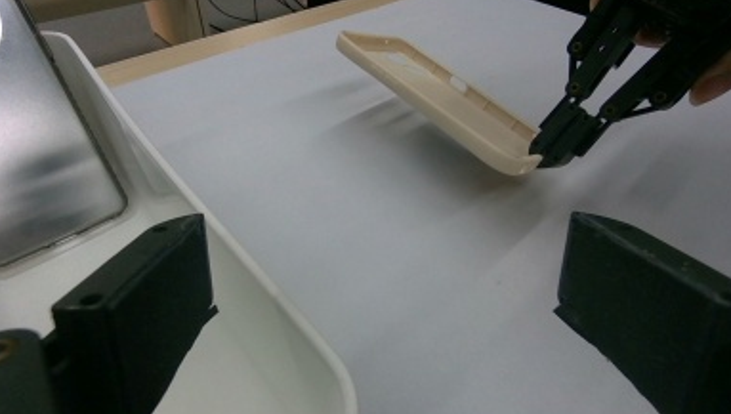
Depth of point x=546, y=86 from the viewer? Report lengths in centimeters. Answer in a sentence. In this image, the depth of point x=546, y=86 is roughly 40.2 cm.
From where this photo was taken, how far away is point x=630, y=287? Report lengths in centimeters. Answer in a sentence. Point x=630, y=287 is at a depth of 7.8 cm.
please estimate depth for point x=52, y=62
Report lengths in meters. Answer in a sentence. Point x=52, y=62 has a depth from the camera of 0.222 m.
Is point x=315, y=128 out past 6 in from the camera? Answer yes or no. yes
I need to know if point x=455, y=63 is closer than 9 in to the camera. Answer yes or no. no
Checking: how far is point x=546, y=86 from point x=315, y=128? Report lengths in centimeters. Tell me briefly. Straight-line distance, point x=546, y=86 to point x=315, y=128: 23.2 cm.
